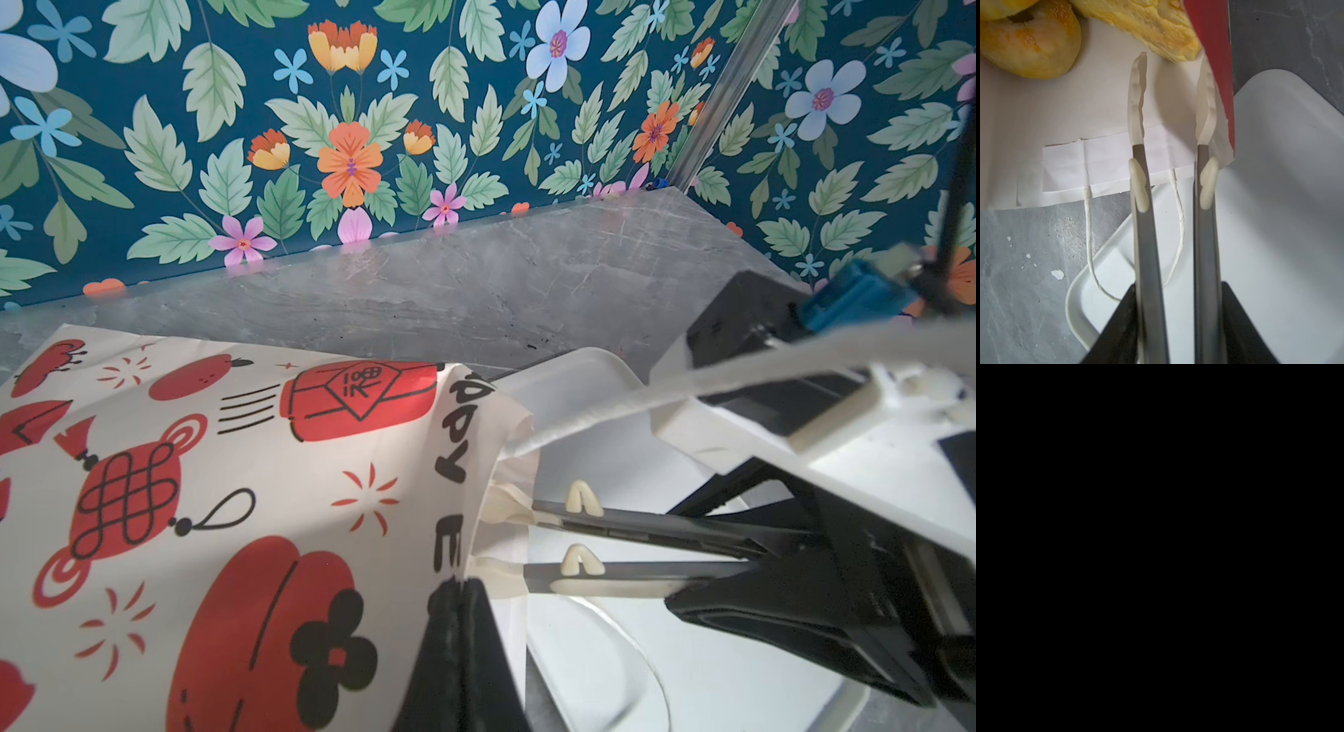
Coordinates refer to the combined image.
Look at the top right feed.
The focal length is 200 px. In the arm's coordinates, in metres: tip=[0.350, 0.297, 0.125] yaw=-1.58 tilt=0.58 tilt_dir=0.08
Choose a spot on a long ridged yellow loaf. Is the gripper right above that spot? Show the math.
Long ridged yellow loaf: pixel (1141, 22)
Where the gripper would land: (1175, 292)
Offset right in the image ≈ -0.031 m
Offset up in the image ≈ 0.172 m
Image right, in the arm's axes = (cos(yaw), sin(yaw)) = (cos(-1.58), sin(-1.58)) = (-0.009, -1.000)
Image up, in the arm's axes = (-sin(yaw), cos(yaw)) = (1.000, -0.009)
Move = offset right * image right + offset up * image up = -0.031 * (-0.009, -1.000) + 0.172 * (1.000, -0.009) = (0.172, 0.029) m
New position = tip + move = (0.350, 0.297) + (0.172, 0.029) = (0.522, 0.326) m
Length of the move = sqrt(0.172^2 + 0.029^2) = 0.174 m
Lined up (within 0.02 m)? 0.174 >= 0.02, so no
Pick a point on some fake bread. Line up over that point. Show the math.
Fake bread: pixel (1024, 44)
Where the gripper would land: (1175, 292)
Offset right in the image ≈ -0.124 m
Offset up in the image ≈ 0.157 m
Image right, in the arm's axes = (cos(yaw), sin(yaw)) = (cos(-1.58), sin(-1.58)) = (-0.009, -1.000)
Image up, in the arm's axes = (-sin(yaw), cos(yaw)) = (1.000, -0.009)
Move = offset right * image right + offset up * image up = -0.124 * (-0.009, -1.000) + 0.157 * (1.000, -0.009) = (0.158, 0.123) m
New position = tip + move = (0.350, 0.297) + (0.158, 0.123) = (0.508, 0.420) m
Length of the move = sqrt(0.158^2 + 0.123^2) = 0.200 m
Already lined up (within 0.02 m)? 0.200 >= 0.02, so no
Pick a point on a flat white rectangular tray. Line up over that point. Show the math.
Flat white rectangular tray: pixel (1314, 205)
Where the gripper would land: (1175, 292)
Offset right in the image ≈ 0.125 m
Offset up in the image ≈ 0.034 m
Image right, in the arm's axes = (cos(yaw), sin(yaw)) = (cos(-1.58), sin(-1.58)) = (-0.009, -1.000)
Image up, in the arm's axes = (-sin(yaw), cos(yaw)) = (1.000, -0.009)
Move = offset right * image right + offset up * image up = 0.125 * (-0.009, -1.000) + 0.034 * (1.000, -0.009) = (0.033, -0.125) m
New position = tip + move = (0.350, 0.297) + (0.033, -0.125) = (0.383, 0.172) m
Length of the move = sqrt(0.033^2 + (-0.125)^2) = 0.129 m
Already lined up (within 0.02 m)? 0.129 >= 0.02, so no
